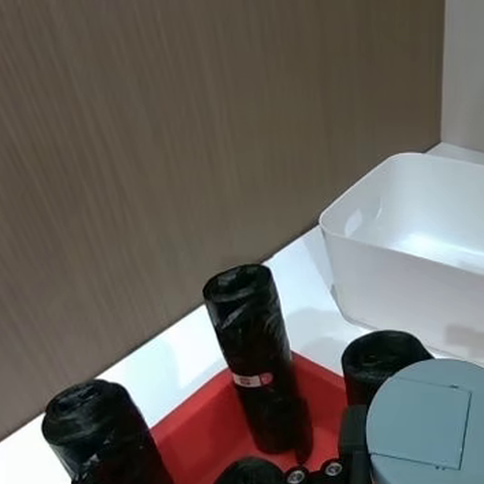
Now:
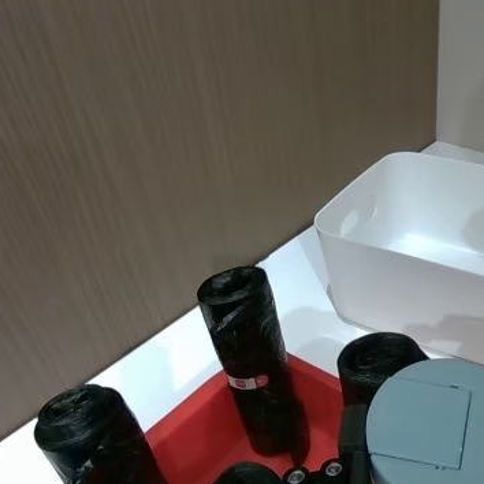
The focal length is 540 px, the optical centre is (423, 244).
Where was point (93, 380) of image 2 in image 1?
[100, 376]
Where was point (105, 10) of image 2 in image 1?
[114, 10]
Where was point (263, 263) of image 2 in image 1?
[268, 261]
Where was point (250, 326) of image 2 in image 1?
[255, 323]
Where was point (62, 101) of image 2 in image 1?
[71, 100]
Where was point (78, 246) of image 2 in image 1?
[85, 244]
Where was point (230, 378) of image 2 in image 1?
[235, 375]
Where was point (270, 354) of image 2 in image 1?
[274, 352]
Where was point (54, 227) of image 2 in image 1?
[61, 225]
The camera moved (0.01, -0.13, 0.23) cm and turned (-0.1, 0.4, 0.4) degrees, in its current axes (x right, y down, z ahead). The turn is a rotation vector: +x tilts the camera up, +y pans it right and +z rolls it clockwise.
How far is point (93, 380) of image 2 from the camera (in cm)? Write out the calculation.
Match in image 1: (100, 376)
Lens distortion: small
With the camera's turn undone = (100, 376) rotated by (0.1, -0.4, -0.4) degrees = (96, 378)
Parallax in x = 96 - 93 = 3 px, too small to triangulate
Estimated depth ≈ 50.4 cm
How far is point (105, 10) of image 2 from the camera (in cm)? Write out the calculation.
Match in image 1: (114, 10)
Lens distortion: small
With the camera's turn undone = (114, 10) rotated by (0.1, -0.4, -0.4) degrees = (107, 10)
Parallax in x = 107 - 105 = 2 px, too small to triangulate
Estimated depth ≈ 41.6 cm
